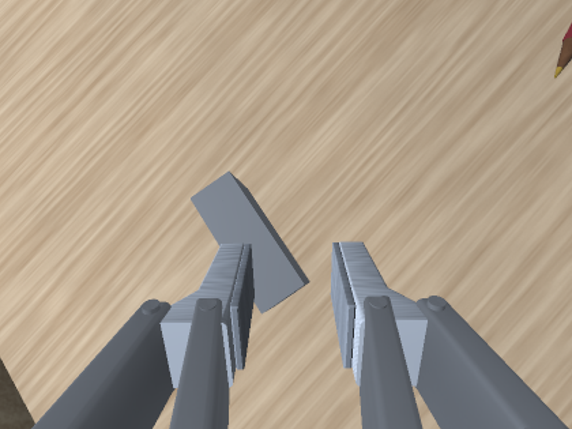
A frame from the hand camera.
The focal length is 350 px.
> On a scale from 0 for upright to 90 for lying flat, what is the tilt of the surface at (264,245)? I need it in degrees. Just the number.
90
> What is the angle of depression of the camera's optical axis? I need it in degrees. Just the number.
78
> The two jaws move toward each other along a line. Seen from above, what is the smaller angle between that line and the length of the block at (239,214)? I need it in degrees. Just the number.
57
